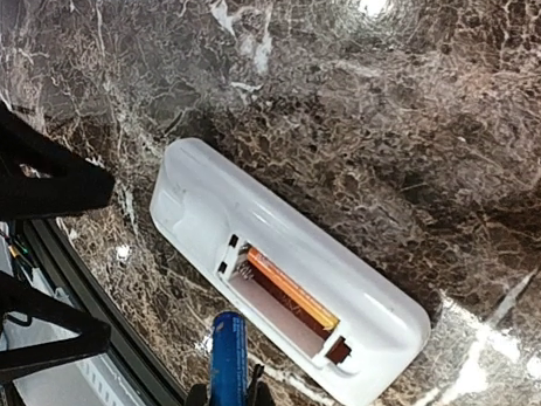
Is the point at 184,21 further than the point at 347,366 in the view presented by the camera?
Yes

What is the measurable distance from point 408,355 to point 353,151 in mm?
70

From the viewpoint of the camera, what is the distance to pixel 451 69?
11.0 cm

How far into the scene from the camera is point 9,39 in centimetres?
32.3

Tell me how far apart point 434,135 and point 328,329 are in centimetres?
7.3

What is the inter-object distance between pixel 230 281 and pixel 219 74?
88mm

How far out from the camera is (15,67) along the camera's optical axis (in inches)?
12.50

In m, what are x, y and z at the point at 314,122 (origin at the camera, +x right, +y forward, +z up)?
(0.016, 0.143, 0.029)

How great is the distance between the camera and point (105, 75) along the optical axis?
0.220 m

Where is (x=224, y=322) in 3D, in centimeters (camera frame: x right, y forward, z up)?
(-1.3, 11.4, -3.5)

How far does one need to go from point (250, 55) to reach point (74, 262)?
0.229 meters

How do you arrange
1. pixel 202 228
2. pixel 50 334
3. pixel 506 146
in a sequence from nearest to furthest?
pixel 506 146
pixel 202 228
pixel 50 334

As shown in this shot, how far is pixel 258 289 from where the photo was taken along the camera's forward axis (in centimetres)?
15.7

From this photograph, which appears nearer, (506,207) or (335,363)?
(506,207)

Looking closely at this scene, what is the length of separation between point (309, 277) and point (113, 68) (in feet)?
0.553

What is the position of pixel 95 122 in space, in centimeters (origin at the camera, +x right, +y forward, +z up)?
(-11.1, 23.5, 5.2)

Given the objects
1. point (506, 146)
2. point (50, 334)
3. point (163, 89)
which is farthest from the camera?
point (50, 334)

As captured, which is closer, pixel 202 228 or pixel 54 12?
pixel 202 228

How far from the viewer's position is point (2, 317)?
16.3 cm

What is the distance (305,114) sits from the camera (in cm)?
14.5

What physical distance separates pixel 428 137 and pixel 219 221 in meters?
0.082

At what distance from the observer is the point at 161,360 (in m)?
0.237

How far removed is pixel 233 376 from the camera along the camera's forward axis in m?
0.100
